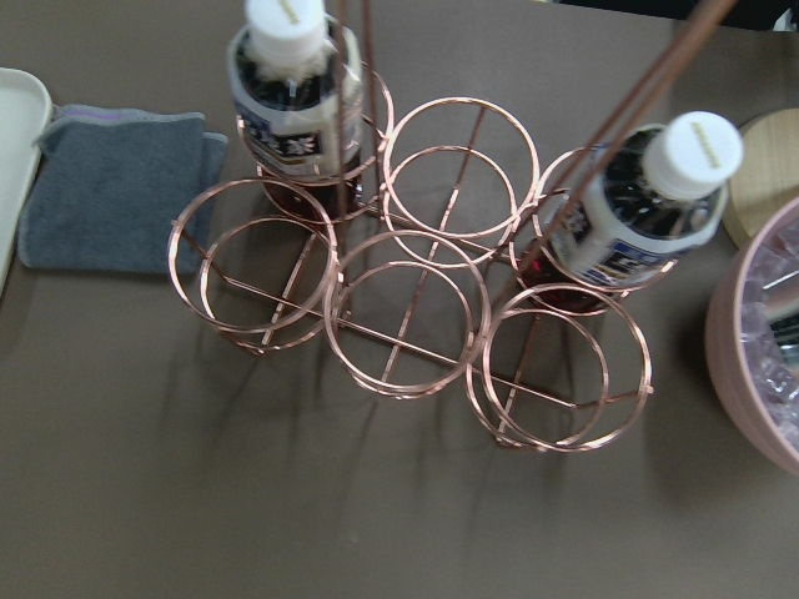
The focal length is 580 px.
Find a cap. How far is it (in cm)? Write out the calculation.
Location: (694, 155)
Edge pixels: (666, 128), (719, 186)
Span in the image = √((719 − 666)² + (186 − 128)²) = 79 px
Physical span ≈ 2.9 cm
Distance = focal length × physical span / span in the image = 580 × 2.9 / 79 = 21.3 cm
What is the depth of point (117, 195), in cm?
41.7
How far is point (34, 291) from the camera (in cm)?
40.7
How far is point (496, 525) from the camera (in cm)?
38.5
